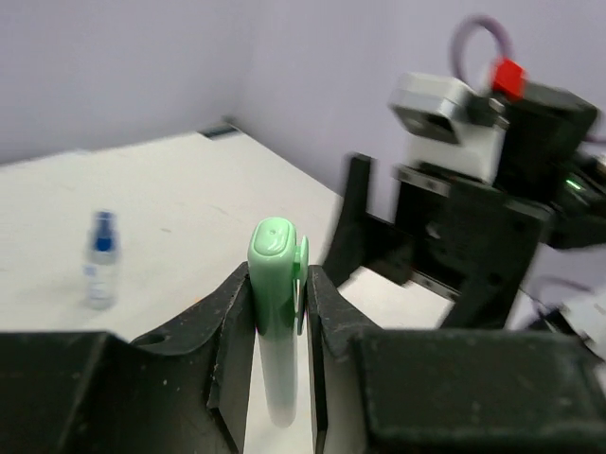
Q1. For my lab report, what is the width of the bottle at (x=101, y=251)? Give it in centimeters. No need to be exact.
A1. 3 centimetres

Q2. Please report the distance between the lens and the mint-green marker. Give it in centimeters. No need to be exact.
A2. 12 centimetres

